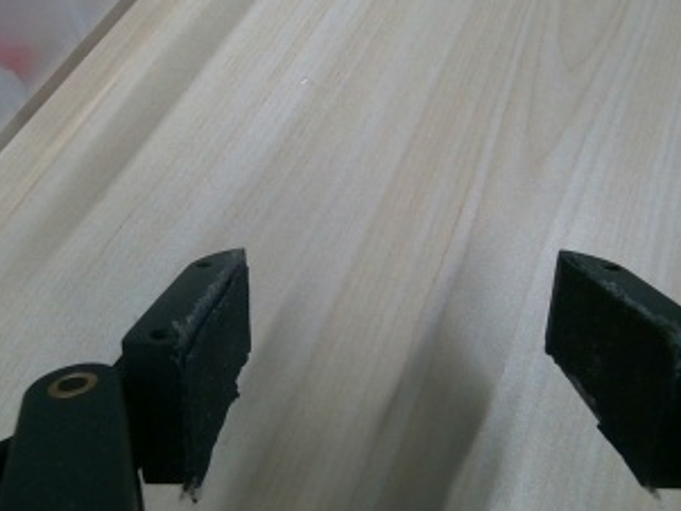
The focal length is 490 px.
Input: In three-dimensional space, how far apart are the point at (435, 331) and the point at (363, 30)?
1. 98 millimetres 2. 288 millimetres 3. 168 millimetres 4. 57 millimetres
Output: 1
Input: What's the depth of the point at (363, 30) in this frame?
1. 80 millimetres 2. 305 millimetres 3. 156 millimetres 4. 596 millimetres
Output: 3
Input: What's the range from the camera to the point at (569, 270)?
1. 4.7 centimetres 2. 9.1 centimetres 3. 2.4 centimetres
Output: 2
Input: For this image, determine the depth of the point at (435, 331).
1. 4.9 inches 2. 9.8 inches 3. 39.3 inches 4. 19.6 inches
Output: 1
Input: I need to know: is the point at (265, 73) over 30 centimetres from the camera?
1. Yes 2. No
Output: 2
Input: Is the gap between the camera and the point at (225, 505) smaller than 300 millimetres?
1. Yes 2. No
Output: 1
